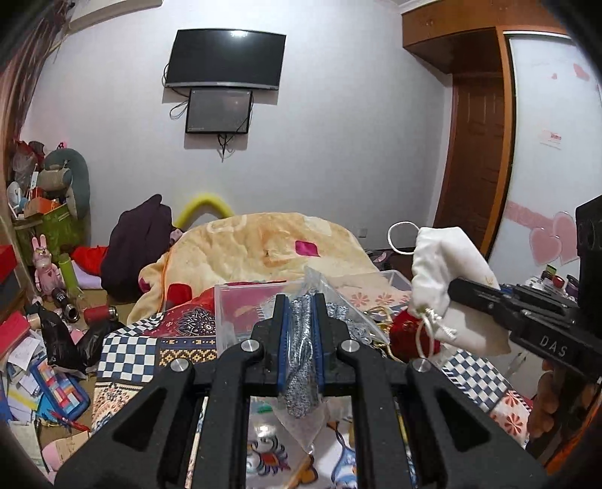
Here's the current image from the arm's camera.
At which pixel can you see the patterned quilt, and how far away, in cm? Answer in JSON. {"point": [128, 350], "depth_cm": 21.0}
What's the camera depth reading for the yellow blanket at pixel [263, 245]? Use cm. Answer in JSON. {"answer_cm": 77.8}
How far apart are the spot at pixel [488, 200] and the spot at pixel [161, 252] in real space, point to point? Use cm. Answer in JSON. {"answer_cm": 225.9}
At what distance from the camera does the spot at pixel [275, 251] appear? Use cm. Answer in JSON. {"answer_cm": 75.7}
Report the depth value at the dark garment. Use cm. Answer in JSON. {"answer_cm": 63.3}
